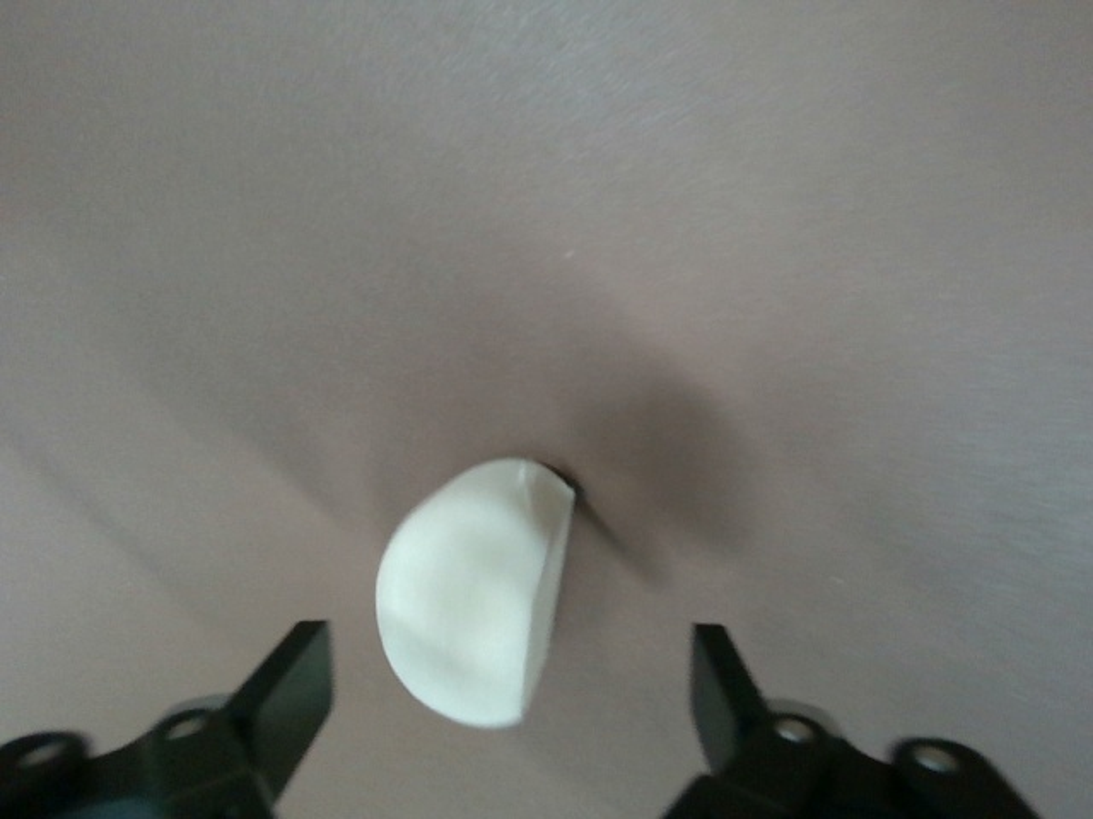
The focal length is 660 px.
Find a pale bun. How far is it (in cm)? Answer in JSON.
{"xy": [475, 609], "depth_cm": 15.9}
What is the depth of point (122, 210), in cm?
19.5
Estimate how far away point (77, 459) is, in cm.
22.5
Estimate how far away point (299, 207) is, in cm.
17.9
